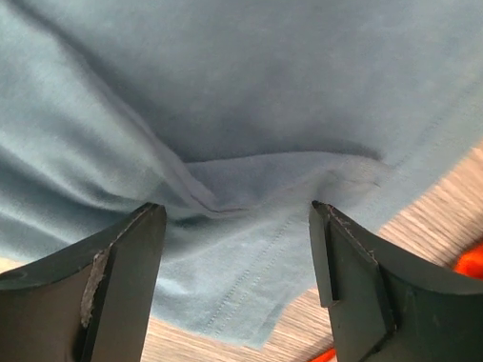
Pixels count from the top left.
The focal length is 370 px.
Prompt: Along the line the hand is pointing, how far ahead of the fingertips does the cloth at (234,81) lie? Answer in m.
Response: 0.019 metres.

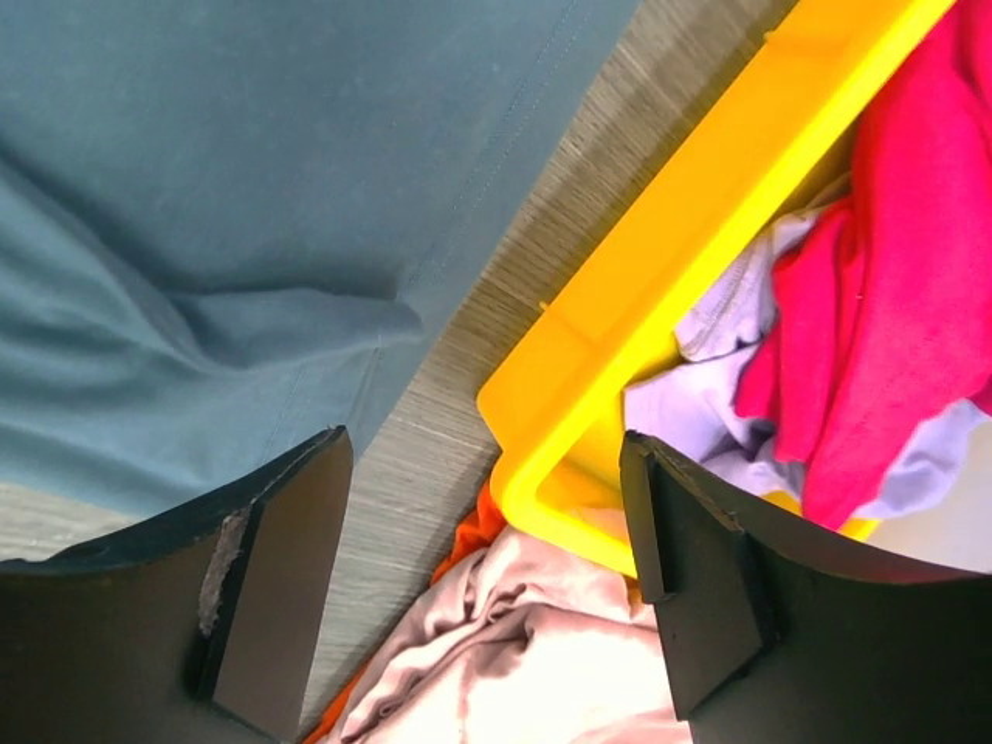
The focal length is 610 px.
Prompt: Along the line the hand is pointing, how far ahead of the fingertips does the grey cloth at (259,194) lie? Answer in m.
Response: 0.071 metres.

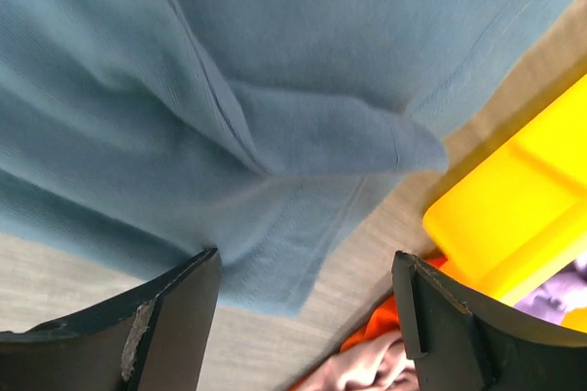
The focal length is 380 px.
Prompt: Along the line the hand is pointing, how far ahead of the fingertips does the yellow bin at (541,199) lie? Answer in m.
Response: 0.014 metres.

